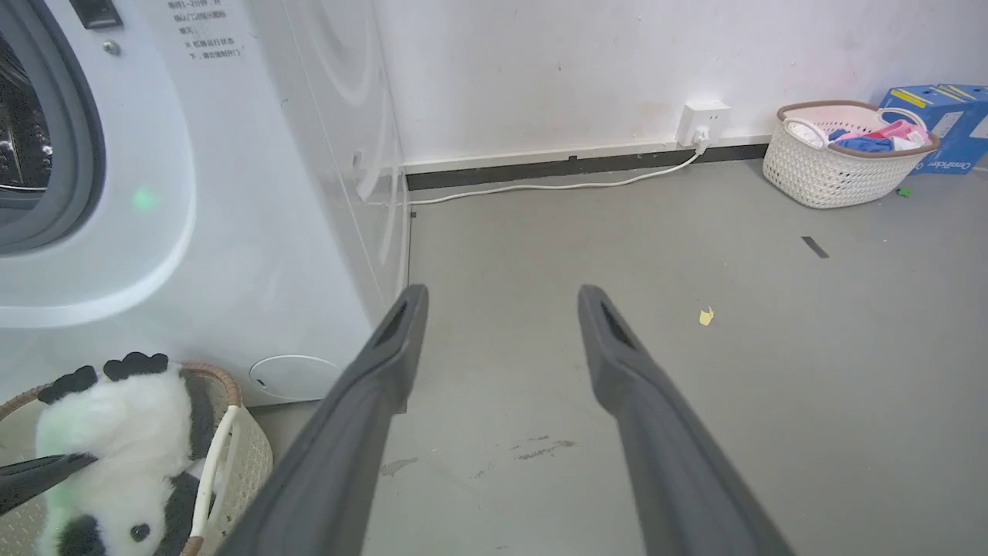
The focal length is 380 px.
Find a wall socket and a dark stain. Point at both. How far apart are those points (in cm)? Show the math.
Wall socket: at (705, 114), depth: about 84.3 cm
Dark stain: at (560, 442), depth: about 50.1 cm
Gap across the image: about 70.2 cm
Depth gap = 84.3 - 50.1 = 34.2 cm
Total distance = sqrt(gap across the image^2 + depth gap^2) = sqrt(70.2^2 + 34.2^2) = 78.1 cm
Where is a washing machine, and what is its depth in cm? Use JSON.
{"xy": [204, 190], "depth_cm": 27.4}
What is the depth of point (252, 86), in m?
0.229
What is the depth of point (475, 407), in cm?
53.8
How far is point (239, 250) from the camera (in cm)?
31.8
